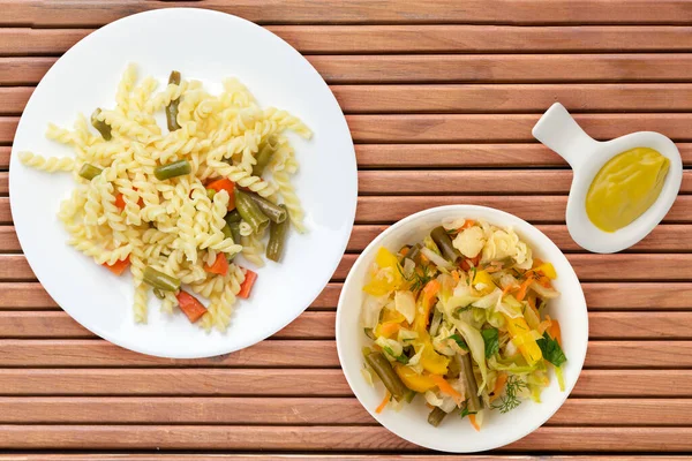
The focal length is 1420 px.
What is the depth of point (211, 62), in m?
1.050
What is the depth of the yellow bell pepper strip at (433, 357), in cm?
101.2
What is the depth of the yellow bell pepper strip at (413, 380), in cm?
102.3
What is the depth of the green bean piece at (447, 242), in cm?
102.5
